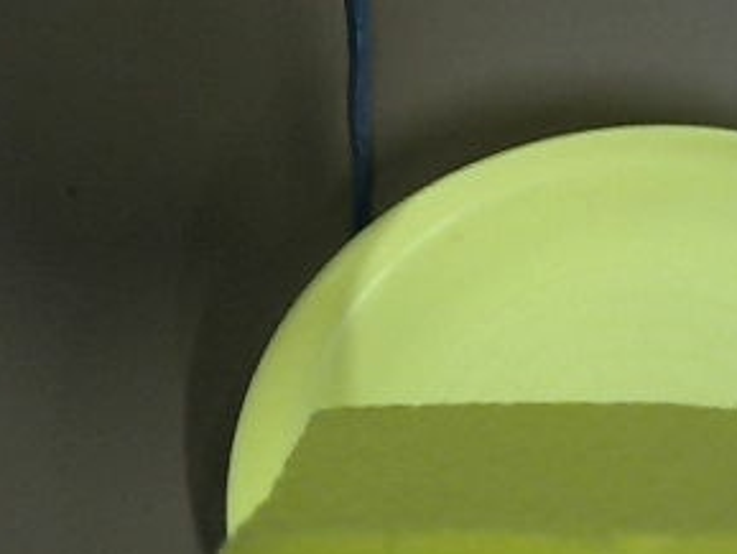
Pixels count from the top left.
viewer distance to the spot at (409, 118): 25.3 centimetres.
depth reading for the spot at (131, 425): 28.4 centimetres.
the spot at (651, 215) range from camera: 24.8 centimetres.
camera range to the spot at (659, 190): 24.5 centimetres.
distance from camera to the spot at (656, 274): 25.2 centimetres.
